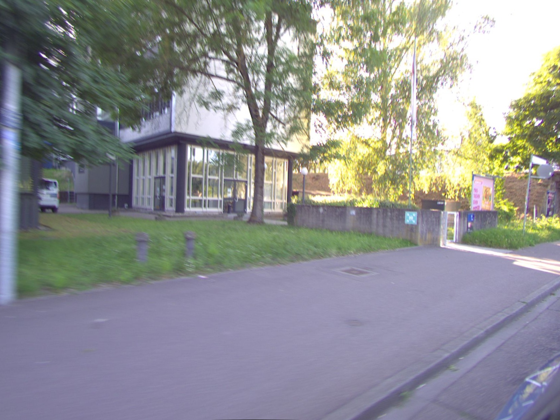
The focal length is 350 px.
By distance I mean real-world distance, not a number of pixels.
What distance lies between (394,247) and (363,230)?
2767 millimetres

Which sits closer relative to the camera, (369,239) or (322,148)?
(369,239)

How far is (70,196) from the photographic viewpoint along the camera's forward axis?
33911mm

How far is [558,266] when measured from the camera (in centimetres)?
897

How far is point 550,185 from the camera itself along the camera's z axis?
37.4 meters

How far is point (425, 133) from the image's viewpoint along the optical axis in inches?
860

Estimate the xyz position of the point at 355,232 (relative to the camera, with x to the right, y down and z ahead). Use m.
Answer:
(2.77, 0.80, 13.14)

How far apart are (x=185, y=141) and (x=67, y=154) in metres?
15.6

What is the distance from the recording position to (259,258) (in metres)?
7.45

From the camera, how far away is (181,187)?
70.1ft

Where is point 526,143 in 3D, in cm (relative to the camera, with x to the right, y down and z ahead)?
(1611, -418, 2386)

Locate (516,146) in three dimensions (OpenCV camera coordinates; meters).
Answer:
(16.16, -4.19, 24.98)

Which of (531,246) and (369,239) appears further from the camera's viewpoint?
(531,246)

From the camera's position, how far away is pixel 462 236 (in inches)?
589

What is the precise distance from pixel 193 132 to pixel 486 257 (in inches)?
650

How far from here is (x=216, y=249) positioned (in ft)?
23.2

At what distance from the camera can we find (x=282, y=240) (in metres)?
8.73

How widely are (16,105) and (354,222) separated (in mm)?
11600

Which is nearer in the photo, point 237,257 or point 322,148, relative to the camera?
point 237,257

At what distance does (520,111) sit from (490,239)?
1390cm

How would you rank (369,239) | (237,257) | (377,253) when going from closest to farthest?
(237,257) → (377,253) → (369,239)

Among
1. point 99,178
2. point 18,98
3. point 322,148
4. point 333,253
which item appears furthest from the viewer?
point 99,178

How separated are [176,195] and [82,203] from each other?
1001 cm
